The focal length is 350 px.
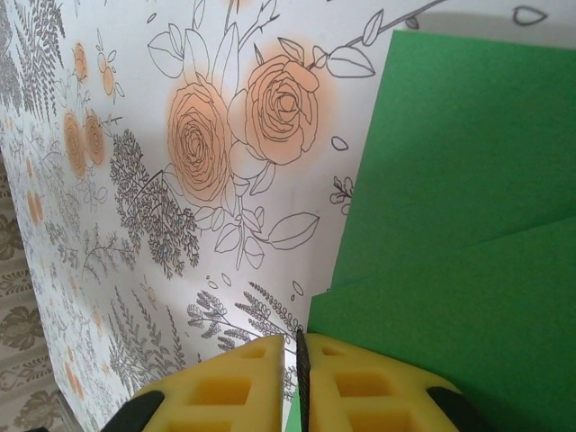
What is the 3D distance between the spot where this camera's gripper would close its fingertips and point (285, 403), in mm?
28

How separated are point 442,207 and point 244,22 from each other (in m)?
0.068

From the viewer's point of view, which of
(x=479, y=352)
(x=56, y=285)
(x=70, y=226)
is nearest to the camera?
(x=479, y=352)

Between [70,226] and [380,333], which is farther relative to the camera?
[70,226]

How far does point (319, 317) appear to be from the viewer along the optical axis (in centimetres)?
8.9

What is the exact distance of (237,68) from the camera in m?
0.096

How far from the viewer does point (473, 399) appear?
6.4 cm

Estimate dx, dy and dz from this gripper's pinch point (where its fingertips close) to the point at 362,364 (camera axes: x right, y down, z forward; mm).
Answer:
(13, -5, -22)

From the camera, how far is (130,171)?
16.1cm

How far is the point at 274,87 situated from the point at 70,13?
0.161 meters

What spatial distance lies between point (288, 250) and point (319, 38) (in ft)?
0.170

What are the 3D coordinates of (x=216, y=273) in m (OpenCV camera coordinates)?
(-0.026, 0.020, 0.124)

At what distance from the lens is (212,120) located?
4.25 inches

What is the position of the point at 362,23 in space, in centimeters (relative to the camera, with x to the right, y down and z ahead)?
(1.4, -3.7, 6.7)

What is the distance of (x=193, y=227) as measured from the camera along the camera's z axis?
130 millimetres

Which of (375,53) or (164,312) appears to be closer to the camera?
(375,53)

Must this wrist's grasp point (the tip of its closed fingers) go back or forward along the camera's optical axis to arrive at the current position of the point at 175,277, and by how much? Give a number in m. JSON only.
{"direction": "forward", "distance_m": 0.056}

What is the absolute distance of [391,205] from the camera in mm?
70

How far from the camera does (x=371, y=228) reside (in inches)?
2.92

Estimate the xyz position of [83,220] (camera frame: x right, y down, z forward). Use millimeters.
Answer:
(-142, 4, 238)

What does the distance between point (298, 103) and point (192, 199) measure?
6.1 centimetres

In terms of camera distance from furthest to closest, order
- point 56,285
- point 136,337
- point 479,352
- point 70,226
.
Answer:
point 56,285 > point 70,226 > point 136,337 > point 479,352

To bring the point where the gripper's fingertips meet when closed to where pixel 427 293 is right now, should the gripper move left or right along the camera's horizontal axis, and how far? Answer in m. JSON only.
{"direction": "right", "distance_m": 0.025}

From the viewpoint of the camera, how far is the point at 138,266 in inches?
7.01

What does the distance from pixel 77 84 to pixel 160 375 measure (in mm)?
166

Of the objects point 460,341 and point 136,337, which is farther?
point 136,337

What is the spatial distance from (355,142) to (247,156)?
0.037 m
